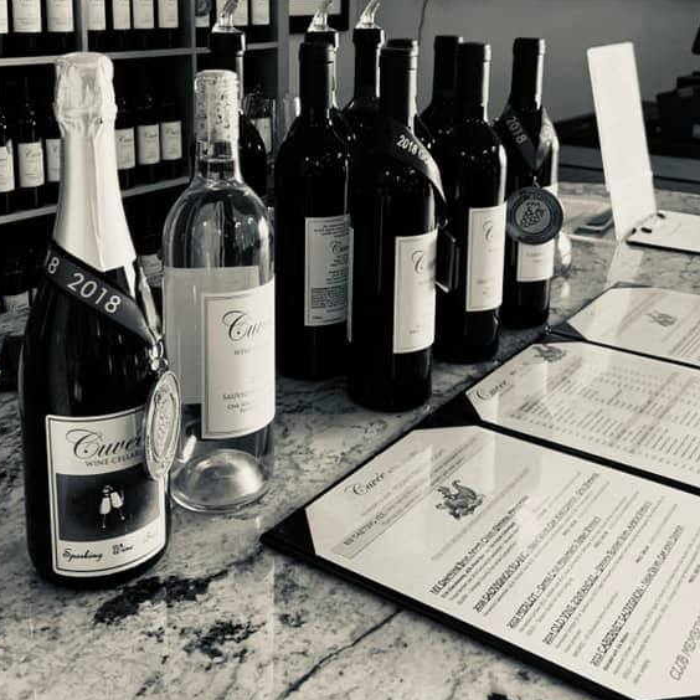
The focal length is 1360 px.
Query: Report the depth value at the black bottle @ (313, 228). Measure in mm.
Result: 1174 millimeters
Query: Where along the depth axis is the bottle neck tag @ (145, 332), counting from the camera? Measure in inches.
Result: 36.1 inches
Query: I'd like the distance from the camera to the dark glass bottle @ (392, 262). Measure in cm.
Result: 110.5 centimeters
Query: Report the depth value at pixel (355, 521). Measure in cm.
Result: 97.8 centimeters
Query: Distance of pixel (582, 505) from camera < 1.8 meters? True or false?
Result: true
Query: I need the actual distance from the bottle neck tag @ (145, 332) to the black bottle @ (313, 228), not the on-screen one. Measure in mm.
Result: 284 millimeters
